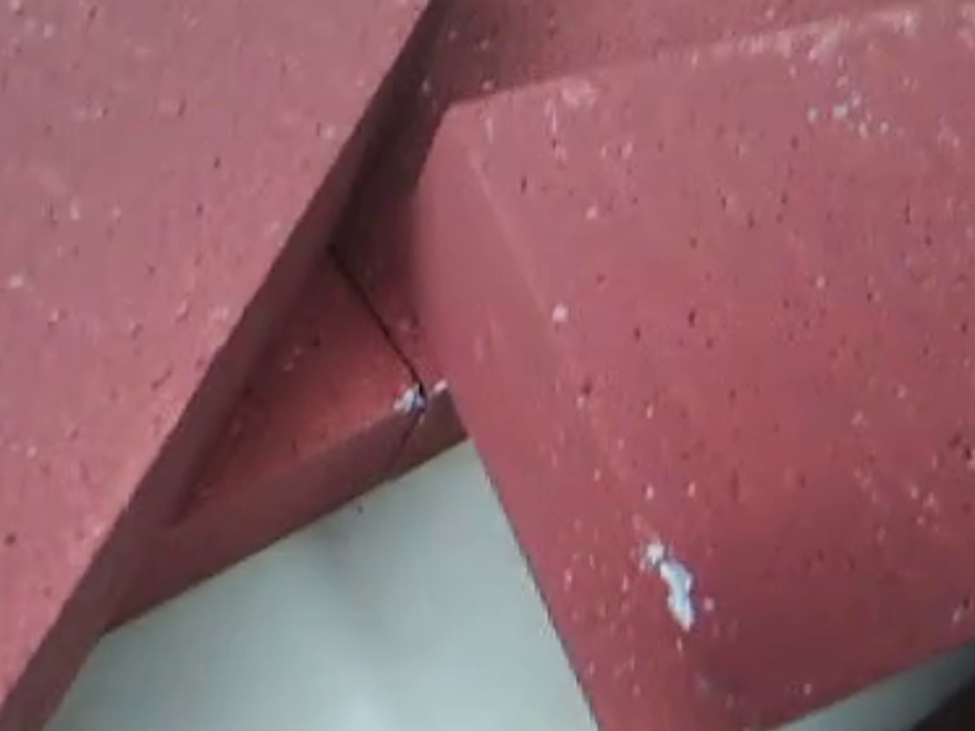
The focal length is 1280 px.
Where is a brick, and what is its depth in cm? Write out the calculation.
Position in the image: (850, 334)
Endpoints: (817, 25), (963, 640)
Apparent size = sqrt((963 - 817)^2 + (640 - 25)^2) = 632 px
Physical size: about 11.4 cm
Depth = focal length * physical size / apparent size = 1280 * 11.4 / 632 = 23.1 cm
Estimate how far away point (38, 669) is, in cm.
16.3
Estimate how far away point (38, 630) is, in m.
0.155
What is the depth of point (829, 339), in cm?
21.5
